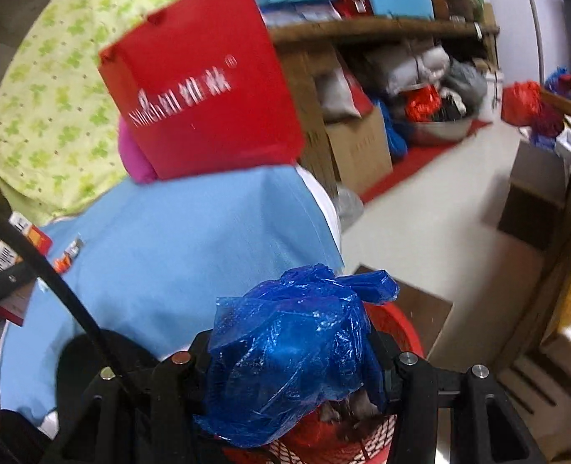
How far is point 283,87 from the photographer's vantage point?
0.36 meters

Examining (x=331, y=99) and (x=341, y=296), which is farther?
(x=331, y=99)

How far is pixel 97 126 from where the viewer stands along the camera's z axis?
0.89m

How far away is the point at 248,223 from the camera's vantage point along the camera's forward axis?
0.34 m

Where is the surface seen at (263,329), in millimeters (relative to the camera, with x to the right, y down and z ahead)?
(-8, 33, 83)

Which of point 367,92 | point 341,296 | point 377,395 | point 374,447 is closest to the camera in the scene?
point 377,395

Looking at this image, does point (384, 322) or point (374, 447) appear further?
point (384, 322)

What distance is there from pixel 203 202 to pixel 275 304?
34.9 centimetres

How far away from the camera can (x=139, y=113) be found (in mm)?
382

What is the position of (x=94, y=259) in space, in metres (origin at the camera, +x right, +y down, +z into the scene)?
(-0.382, 0.050, 0.405)

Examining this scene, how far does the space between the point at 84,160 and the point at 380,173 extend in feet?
4.36

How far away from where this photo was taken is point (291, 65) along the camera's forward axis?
535 millimetres

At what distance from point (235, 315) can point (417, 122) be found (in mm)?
1184

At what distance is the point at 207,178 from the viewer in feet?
1.53

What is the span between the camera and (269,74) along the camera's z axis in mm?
329

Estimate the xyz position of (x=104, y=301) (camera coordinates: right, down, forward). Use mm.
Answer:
(-277, 102, 307)

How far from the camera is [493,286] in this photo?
51.7 cm

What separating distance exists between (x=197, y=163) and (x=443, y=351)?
0.68 metres

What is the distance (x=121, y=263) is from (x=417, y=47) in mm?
1241

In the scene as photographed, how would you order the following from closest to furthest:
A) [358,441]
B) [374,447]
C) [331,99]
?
[374,447] < [358,441] < [331,99]

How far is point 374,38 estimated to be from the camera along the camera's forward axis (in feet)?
2.00

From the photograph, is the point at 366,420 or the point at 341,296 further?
the point at 366,420

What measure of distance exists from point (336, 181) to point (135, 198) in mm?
630
